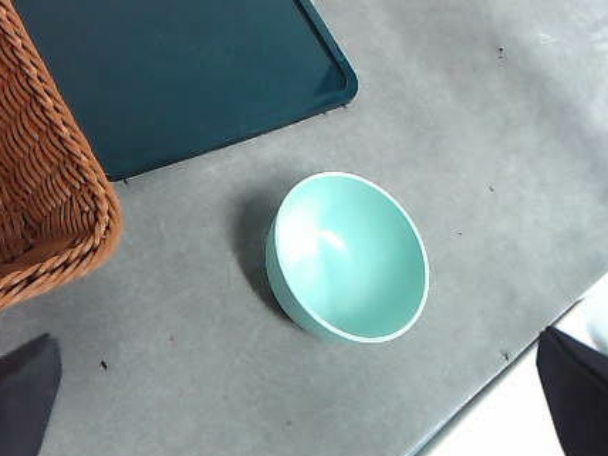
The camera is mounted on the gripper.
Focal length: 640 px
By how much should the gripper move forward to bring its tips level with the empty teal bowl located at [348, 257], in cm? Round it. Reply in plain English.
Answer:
33 cm from the fingertips.
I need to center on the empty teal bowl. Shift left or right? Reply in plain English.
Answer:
right
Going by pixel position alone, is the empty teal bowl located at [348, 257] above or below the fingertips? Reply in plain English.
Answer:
The empty teal bowl located at [348, 257] appears above the fingertips in the picture.
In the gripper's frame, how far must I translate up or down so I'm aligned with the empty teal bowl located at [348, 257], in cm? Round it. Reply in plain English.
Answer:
It's 14 cm down in the gripper's frame.
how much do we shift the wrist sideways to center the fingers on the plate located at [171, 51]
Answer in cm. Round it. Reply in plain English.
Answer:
About 10 cm to the left, I think.
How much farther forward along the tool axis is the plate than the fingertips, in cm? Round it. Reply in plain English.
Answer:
The plate is 40 cm ahead.
